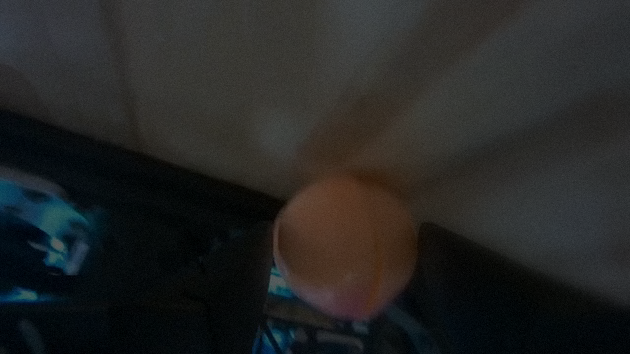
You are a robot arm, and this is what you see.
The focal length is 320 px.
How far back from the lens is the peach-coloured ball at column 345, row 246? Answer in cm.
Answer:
10.5 cm
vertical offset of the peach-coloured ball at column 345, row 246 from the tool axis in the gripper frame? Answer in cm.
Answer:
down: 0.1 cm
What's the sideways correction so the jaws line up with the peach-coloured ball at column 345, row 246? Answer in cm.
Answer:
left: 0.1 cm
